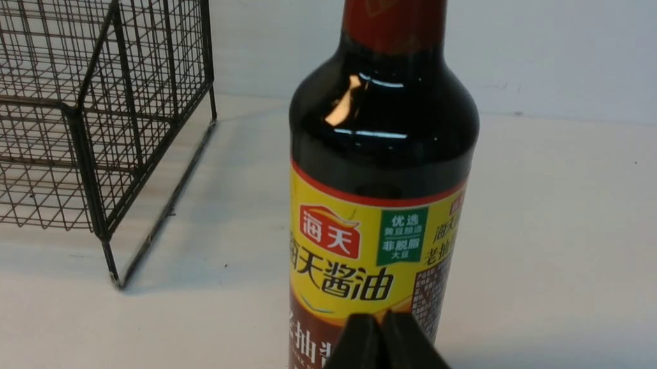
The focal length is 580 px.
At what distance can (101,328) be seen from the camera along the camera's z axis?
34.2 cm

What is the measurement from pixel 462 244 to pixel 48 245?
28.7 cm

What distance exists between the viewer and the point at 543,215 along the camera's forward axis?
44.7 cm

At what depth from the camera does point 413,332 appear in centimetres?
10.2

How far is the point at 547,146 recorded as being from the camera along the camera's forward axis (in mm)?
543

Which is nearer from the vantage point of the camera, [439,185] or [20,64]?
[439,185]

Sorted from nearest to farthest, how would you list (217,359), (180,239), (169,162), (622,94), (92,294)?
1. (217,359)
2. (92,294)
3. (180,239)
4. (169,162)
5. (622,94)

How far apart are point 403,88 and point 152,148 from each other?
0.298 meters

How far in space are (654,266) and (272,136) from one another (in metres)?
0.337

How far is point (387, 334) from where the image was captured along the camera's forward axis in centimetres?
10.2

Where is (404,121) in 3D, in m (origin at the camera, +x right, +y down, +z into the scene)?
(0.024, -0.020, 0.181)

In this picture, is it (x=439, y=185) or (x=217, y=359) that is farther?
(x=217, y=359)

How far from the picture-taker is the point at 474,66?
1.884ft

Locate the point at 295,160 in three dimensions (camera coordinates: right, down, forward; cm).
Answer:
(-1.2, -0.8, 20.3)

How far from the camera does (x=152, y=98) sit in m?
0.462

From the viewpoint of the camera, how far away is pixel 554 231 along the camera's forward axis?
0.428 meters

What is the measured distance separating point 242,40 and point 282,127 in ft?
0.328

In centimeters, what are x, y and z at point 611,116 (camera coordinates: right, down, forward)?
(29.1, -7.0, 58.5)

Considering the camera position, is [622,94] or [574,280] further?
[622,94]

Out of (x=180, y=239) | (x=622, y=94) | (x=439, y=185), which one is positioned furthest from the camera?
(x=622, y=94)

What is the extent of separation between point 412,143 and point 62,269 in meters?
0.293

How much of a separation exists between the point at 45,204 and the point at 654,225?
0.463 metres

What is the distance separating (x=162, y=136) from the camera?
0.457 meters
